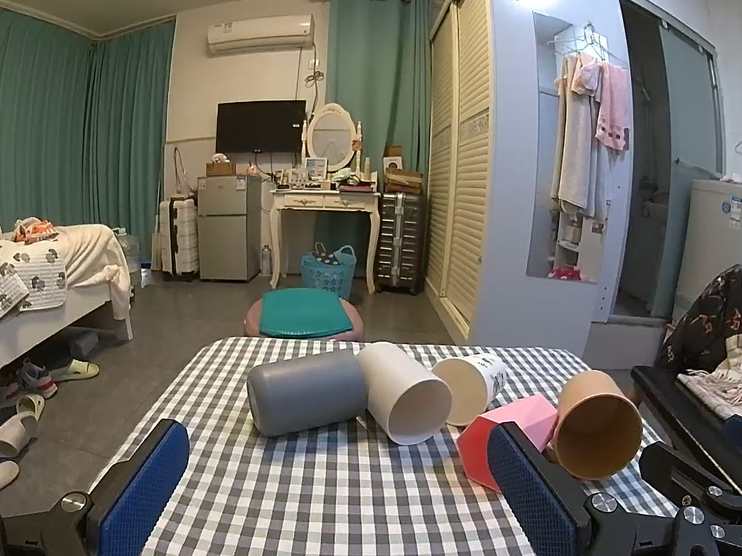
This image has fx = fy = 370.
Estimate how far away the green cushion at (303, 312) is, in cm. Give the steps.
Physical size ≈ 18.5 cm
Edge pixels: (261, 312), (345, 312)
Size in pixels = 345 - 261 = 84 px
Distance = focal length * physical size / size in pixels = 370 * 18.5 / 84 = 81.5 cm
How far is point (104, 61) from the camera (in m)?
2.546
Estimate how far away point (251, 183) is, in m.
2.644
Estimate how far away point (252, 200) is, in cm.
268.3
